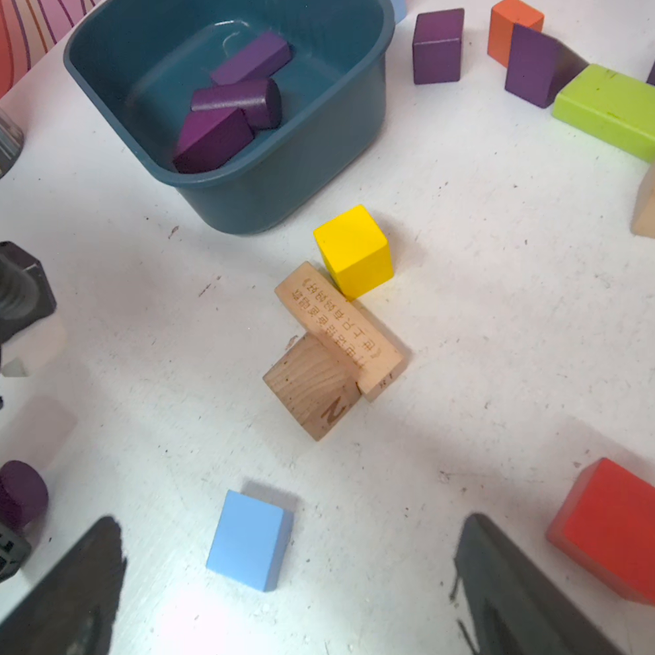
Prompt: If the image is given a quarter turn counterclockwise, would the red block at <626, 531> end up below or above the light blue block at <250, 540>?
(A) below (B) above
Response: B

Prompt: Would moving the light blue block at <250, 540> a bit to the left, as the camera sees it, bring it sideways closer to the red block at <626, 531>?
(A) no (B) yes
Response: A

